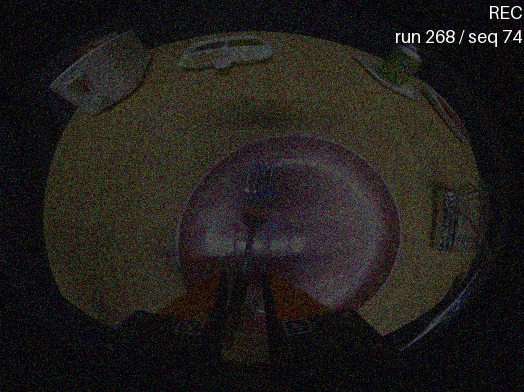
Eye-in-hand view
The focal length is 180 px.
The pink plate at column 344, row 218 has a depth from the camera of 15.9cm.
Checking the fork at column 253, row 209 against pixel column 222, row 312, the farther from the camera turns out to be the fork at column 253, row 209.
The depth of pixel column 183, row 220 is 12.9cm.
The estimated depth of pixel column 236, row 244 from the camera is 15.1cm.
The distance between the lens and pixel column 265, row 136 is 14.4cm.
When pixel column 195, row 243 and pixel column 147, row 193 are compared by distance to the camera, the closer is pixel column 195, row 243.
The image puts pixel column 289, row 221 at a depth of 15.9cm.
